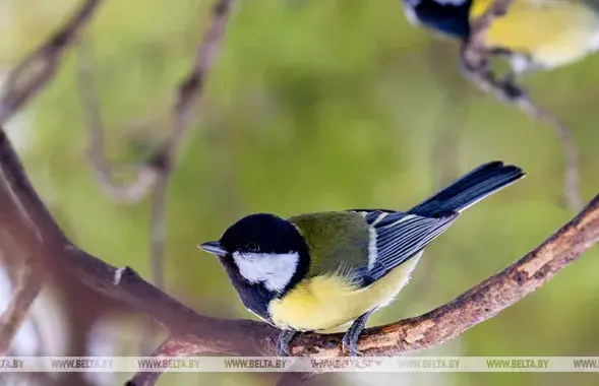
[request] the great tit at 339,256 how wide
[reply] 0.058m
